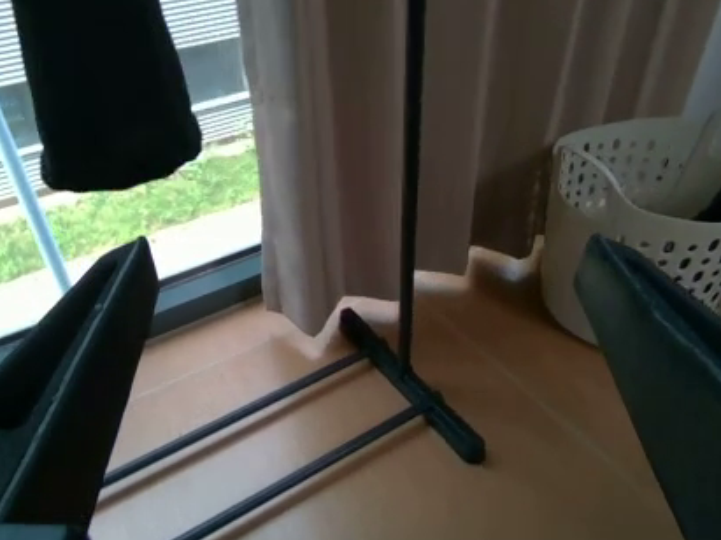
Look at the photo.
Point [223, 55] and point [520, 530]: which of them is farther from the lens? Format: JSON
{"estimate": "point [223, 55]"}

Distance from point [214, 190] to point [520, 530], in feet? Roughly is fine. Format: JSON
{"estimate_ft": 3}

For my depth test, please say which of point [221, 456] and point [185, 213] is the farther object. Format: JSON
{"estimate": "point [185, 213]"}

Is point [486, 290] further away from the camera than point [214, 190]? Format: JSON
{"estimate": false}

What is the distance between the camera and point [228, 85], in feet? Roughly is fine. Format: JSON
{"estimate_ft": 4}

